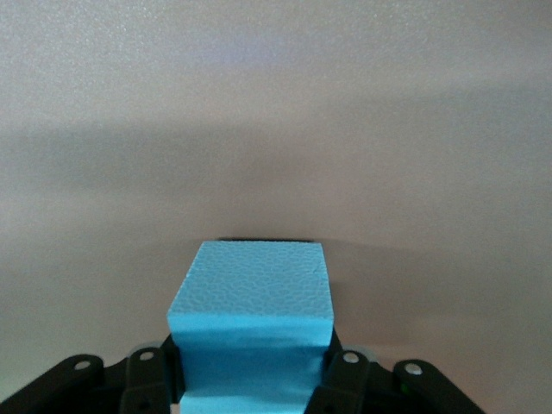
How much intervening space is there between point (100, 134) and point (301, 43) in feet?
0.33

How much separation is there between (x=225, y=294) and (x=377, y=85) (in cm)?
10.6

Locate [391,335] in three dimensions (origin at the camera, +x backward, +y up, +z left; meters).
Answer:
(-0.191, -0.071, -0.065)

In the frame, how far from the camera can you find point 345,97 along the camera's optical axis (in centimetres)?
14.4

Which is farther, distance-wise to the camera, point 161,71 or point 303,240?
point 303,240

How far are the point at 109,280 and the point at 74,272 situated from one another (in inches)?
0.78

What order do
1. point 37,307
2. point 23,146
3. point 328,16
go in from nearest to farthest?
point 328,16
point 23,146
point 37,307

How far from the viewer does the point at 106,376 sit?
0.357 ft

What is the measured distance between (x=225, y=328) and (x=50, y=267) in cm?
13.2

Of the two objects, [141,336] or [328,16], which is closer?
[328,16]

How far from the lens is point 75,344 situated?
0.21m

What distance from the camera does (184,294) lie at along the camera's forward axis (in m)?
0.12

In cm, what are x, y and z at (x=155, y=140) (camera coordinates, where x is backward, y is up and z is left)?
(-15.6, 3.3, 5.7)

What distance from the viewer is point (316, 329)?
4.46 inches

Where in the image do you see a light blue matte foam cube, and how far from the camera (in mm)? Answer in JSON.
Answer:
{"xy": [249, 297], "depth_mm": 121}

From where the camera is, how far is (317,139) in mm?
152

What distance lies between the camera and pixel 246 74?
0.14 meters

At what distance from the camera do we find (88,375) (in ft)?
0.33
